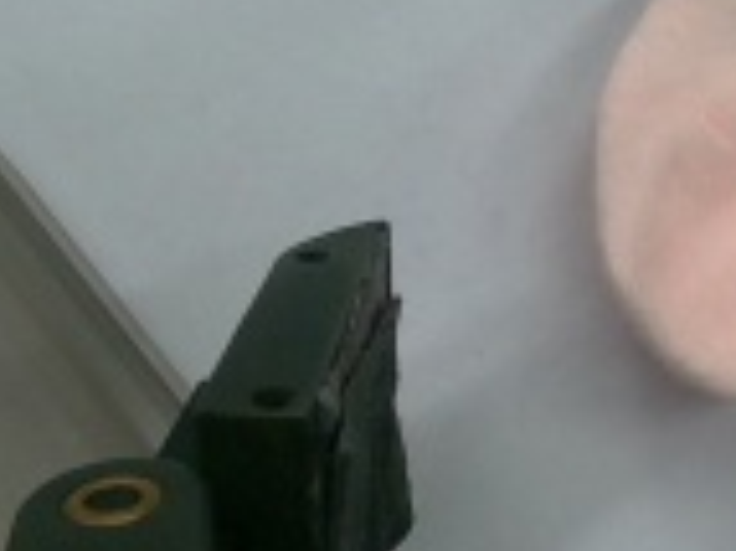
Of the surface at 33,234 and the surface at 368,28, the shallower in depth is the surface at 33,234.
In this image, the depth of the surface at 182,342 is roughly 0.13m.
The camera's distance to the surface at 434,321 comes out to 0.14m.
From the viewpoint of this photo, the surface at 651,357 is 0.14m away.
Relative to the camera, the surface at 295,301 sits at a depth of 0.09m.
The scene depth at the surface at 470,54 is 0.16m.
